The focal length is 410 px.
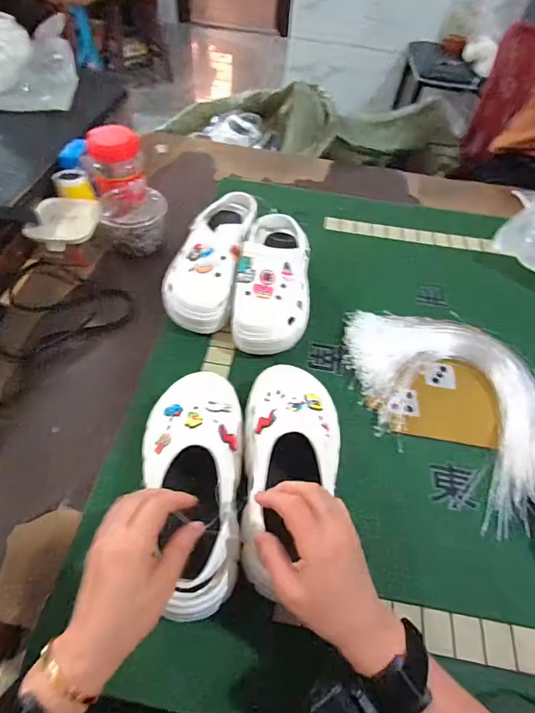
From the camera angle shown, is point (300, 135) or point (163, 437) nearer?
point (163, 437)

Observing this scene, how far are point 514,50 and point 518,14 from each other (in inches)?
42.76

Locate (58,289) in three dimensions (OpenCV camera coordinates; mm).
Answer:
(-339, -109, 672)

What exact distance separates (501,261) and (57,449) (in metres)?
0.782

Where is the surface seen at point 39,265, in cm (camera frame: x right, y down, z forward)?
(-38.5, -15.4, 70.2)

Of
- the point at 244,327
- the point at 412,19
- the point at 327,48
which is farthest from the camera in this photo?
the point at 327,48

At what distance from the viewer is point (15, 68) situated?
2.613ft

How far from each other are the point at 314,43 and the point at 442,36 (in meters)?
0.670

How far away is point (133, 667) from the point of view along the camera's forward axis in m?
0.388

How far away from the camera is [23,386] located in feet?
1.875

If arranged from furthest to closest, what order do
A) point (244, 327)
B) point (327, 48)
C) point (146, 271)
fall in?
point (327, 48) > point (146, 271) > point (244, 327)

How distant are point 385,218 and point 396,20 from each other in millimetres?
1958

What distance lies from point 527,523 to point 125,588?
44.9 centimetres

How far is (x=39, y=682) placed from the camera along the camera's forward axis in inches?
11.27

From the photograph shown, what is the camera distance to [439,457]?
0.542 metres

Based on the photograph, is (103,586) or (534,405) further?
(534,405)

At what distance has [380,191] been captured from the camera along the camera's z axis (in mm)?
915

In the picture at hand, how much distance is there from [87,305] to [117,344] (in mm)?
91

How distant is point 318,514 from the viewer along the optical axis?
34.5cm

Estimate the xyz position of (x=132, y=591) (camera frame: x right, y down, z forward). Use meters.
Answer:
(-0.102, 0.178, 0.313)

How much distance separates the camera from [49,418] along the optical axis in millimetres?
549

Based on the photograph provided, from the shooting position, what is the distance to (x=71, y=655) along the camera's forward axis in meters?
0.298

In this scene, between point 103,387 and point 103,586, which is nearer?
point 103,586
